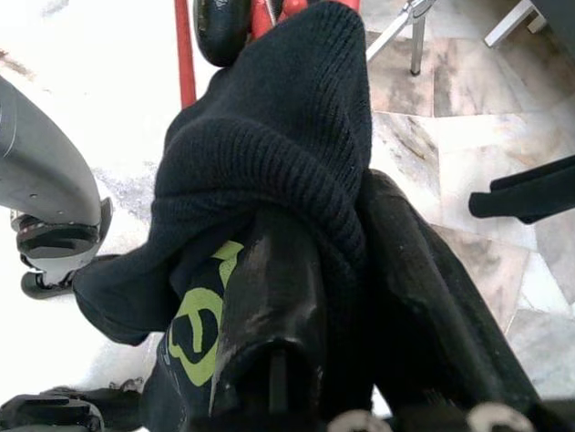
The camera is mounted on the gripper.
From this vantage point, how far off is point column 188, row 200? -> Point column 188, row 200 sits about 3.6 in away.
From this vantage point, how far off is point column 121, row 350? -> Point column 121, row 350 sits about 27.5 in away.
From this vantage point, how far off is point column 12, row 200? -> Point column 12, row 200 sits about 11.7 in away.
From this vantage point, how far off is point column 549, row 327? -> Point column 549, row 327 sits about 36.8 in away.
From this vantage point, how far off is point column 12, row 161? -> Point column 12, row 161 sits about 10.3 in away.
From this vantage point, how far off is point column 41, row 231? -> Point column 41, row 231 sits about 14.1 in away.
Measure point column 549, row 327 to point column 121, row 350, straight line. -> ~39.7 in
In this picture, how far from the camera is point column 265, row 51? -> About 3.2 in from the camera.
